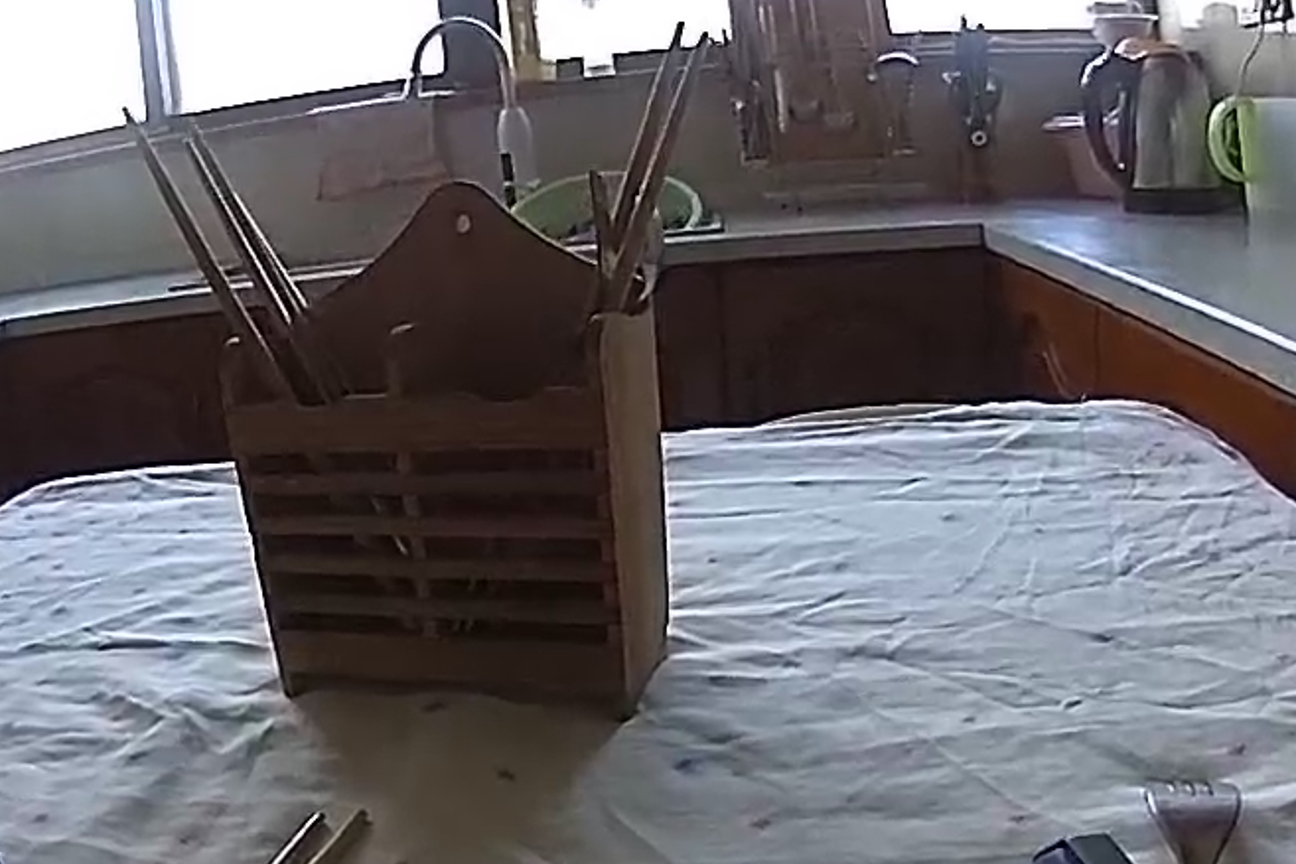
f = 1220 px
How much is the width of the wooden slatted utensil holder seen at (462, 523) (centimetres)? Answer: 15.5 centimetres
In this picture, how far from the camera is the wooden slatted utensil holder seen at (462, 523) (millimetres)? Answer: 420 millimetres
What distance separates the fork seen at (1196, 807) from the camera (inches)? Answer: 11.2 inches
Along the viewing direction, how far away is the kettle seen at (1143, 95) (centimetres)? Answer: 143.6 centimetres
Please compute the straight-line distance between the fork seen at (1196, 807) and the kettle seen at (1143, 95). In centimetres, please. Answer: 147.3 centimetres
